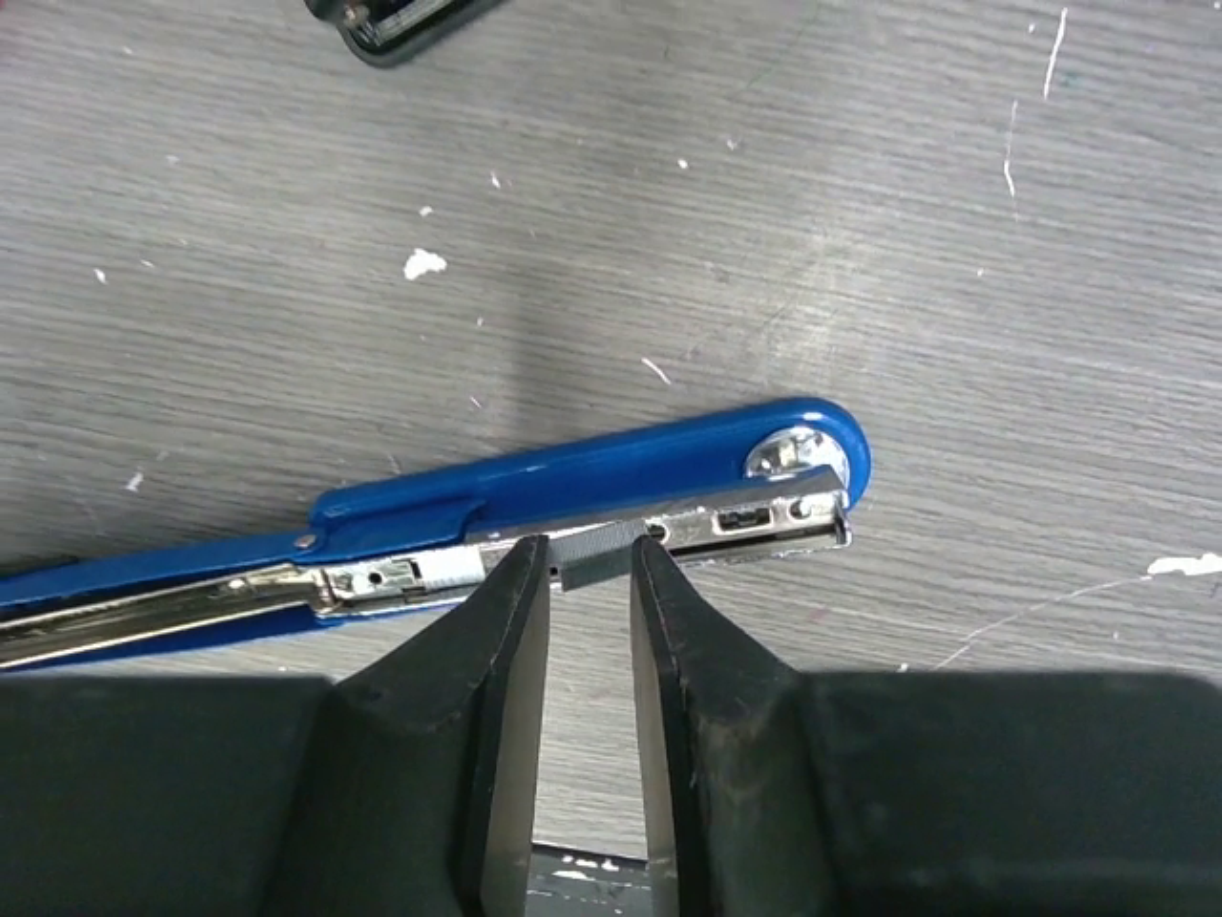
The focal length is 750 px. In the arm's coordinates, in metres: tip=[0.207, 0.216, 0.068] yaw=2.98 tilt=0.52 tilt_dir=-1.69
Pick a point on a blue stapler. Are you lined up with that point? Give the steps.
Blue stapler: pixel (757, 482)
Where the gripper would land: (598, 466)
Gap right in the image ≈ 0.040 m
Gap up in the image ≈ 0.001 m
Image right, in the arm's axes = (cos(yaw), sin(yaw)) = (cos(2.98), sin(2.98)) = (-0.987, 0.161)
Image up, in the arm's axes = (-sin(yaw), cos(yaw)) = (-0.161, -0.987)
Move = gap right × image right + gap up × image up = 0.040 × (-0.987, 0.161) + 0.001 × (-0.161, -0.987) = (-0.040, 0.005) m
Goal = tip + move = (0.207, 0.216) + (-0.040, 0.005) = (0.167, 0.221) m
Distance to move = √((-0.040)² + 0.005²) = 0.040 m
Lined up (within 0.02 m)? 0.040 ≥ 0.02, so no
